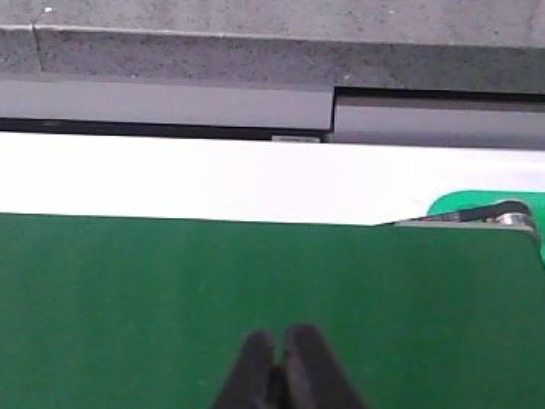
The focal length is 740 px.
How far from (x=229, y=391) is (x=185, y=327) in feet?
0.92

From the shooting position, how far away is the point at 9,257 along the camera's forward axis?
40.9cm

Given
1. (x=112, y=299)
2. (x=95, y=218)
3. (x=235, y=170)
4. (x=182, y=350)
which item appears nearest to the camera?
(x=182, y=350)

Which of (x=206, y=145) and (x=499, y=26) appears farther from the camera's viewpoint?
(x=206, y=145)

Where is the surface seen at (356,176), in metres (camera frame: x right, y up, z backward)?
(0.065, 0.022, -0.578)

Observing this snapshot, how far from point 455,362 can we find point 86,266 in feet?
0.64

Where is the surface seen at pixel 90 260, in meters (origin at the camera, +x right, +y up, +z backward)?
(-0.098, -0.030, -0.406)

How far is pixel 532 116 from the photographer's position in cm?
59.6

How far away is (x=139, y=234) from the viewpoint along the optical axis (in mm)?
422

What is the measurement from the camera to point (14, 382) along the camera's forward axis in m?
0.35

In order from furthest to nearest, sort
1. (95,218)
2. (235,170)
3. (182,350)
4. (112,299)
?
(235,170) > (95,218) > (112,299) > (182,350)

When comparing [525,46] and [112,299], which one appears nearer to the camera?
[112,299]

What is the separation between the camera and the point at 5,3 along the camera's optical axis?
0.59m

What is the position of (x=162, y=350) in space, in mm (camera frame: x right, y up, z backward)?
(-52, -69, -358)

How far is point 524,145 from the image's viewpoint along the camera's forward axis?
0.61 metres

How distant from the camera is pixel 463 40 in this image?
0.55 meters

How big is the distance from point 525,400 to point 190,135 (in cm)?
37.4

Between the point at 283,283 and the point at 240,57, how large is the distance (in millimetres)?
237

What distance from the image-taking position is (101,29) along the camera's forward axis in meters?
0.56

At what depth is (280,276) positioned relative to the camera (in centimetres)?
39.4

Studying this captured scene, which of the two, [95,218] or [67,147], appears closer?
[95,218]

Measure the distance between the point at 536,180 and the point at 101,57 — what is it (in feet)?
1.14

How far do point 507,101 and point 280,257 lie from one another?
28.9 centimetres
